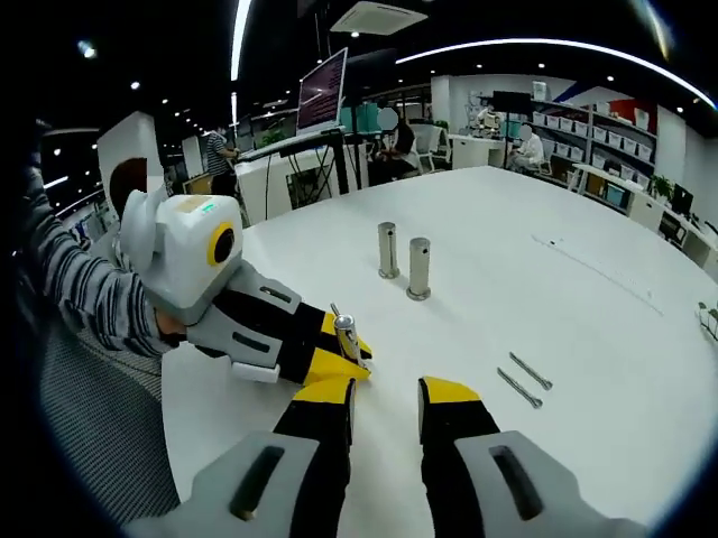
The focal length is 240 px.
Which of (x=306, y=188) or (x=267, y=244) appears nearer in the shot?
(x=267, y=244)

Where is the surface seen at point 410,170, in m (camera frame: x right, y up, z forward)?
(0.363, 1.041, 2.216)

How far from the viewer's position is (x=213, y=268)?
0.383 ft

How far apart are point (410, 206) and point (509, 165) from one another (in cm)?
374.6

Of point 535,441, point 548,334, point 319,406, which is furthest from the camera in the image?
point 548,334

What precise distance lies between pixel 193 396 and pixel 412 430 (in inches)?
7.83

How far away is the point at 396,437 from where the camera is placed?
134 mm

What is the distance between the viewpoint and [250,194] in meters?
1.653

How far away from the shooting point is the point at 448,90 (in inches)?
170.43

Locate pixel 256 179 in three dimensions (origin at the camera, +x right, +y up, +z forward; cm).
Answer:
(-92.6, 74.6, 160.6)

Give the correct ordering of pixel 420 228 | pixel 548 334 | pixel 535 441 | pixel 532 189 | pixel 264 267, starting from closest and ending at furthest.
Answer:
1. pixel 535 441
2. pixel 548 334
3. pixel 264 267
4. pixel 420 228
5. pixel 532 189

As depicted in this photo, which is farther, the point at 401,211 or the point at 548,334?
the point at 401,211

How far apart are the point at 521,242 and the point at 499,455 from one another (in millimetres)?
366

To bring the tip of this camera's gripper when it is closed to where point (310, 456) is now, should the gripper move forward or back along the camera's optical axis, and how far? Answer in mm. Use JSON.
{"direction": "back", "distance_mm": 71}

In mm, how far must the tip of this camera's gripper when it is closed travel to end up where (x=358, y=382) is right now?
56

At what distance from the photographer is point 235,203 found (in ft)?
0.402

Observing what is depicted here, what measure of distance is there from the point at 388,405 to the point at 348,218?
0.369m

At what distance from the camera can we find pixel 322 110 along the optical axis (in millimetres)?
547

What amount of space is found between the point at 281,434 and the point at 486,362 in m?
0.171

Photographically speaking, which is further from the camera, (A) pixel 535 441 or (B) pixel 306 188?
(B) pixel 306 188

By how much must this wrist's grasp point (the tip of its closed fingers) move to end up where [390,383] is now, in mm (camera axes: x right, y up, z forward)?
(9, -24, 46)

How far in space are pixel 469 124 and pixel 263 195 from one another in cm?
521.0

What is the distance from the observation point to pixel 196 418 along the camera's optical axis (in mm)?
136

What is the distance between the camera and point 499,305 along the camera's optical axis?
0.227 m

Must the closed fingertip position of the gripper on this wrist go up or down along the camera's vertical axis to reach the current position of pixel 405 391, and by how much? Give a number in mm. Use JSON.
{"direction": "down", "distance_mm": 27}

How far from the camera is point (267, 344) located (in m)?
0.136

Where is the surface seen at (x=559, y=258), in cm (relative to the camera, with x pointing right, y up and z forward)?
(28.9, 2.5, 28.8)
